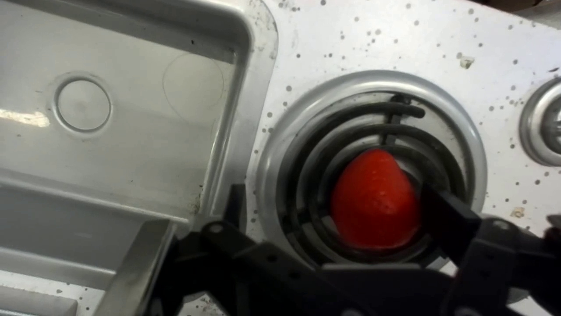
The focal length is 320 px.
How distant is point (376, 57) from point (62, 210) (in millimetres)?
243

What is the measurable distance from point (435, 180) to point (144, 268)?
0.508 ft

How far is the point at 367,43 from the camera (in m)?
0.180

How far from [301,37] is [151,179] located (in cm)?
15.9

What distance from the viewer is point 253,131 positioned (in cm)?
18.0

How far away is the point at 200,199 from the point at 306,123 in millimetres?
122

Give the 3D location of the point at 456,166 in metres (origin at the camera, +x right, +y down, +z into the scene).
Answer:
(0.097, 0.005, 0.177)

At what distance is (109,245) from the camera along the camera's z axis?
21.4cm

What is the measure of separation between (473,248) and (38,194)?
0.940 feet

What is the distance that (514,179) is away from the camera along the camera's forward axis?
203mm

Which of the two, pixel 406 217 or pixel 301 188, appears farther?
pixel 301 188

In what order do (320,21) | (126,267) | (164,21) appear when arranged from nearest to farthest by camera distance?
(126,267) → (320,21) → (164,21)

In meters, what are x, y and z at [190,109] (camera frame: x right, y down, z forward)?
(-0.067, -0.036, 0.243)

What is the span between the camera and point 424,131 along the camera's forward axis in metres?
0.174

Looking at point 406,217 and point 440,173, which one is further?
point 440,173

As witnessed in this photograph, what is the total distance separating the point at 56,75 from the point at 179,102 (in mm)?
90

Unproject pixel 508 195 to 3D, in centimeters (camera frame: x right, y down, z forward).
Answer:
(14.5, 2.3, 20.5)

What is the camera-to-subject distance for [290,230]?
188 millimetres

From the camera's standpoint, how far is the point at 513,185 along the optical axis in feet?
0.668

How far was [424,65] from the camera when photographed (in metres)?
0.184

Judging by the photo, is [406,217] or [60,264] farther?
[60,264]

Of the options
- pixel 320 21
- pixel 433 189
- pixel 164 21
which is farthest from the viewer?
pixel 164 21

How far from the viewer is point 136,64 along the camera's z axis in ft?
0.770
